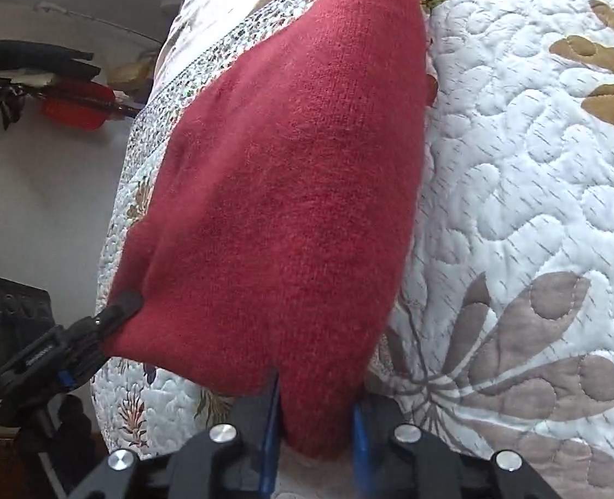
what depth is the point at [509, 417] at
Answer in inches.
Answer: Roughly 4.0 in.
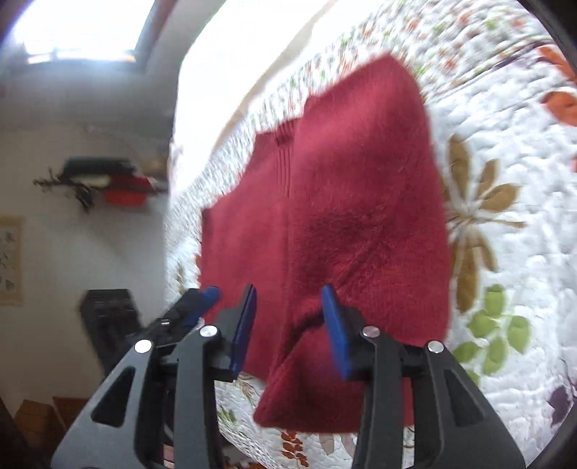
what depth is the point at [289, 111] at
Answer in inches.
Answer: Roughly 10.5 in.
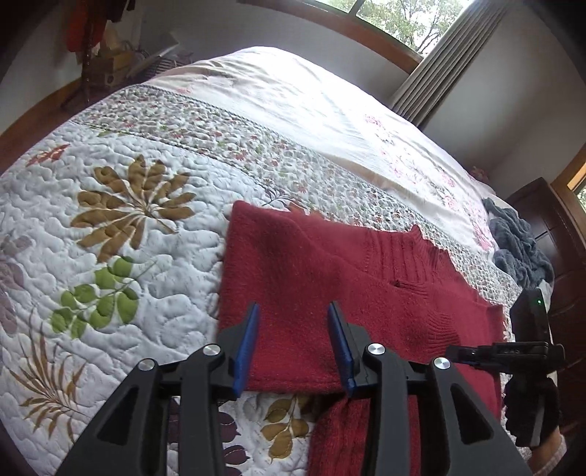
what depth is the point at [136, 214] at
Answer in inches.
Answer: Roughly 6.8 in.
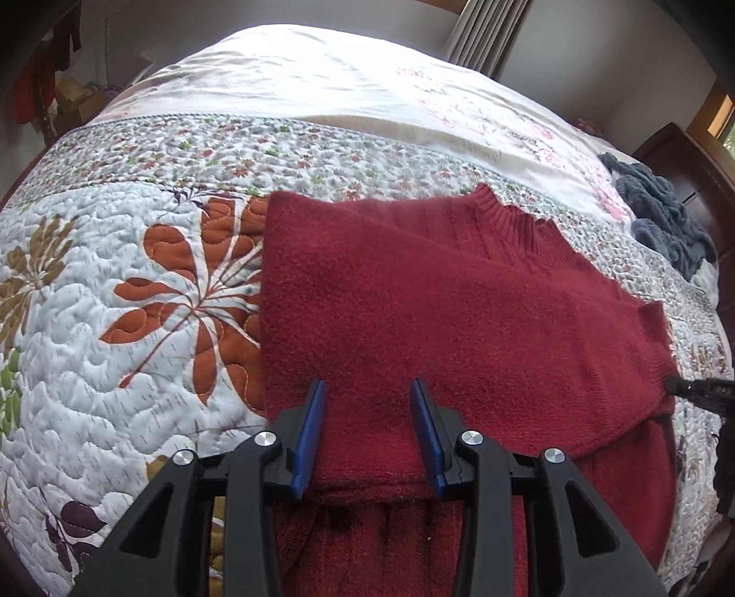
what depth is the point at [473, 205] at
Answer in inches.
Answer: Roughly 9.3 in.
